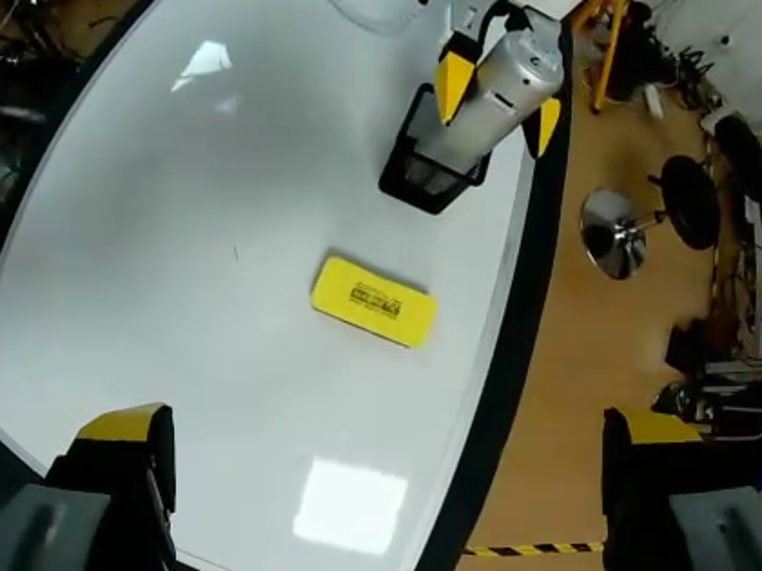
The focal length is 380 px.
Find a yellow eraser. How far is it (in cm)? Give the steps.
Location: (352, 294)
Opposite edges: (319, 279), (431, 327)
Size in the image = √((431 − 319)² + (327 − 279)²) = 122 px
True size ≈ 10.8 cm
Distance from the camera = focal length × true size / size in the image = 380 × 10.8 / 122 = 33.6 cm
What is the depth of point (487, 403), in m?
0.361
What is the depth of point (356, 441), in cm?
32.8
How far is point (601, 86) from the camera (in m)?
1.457
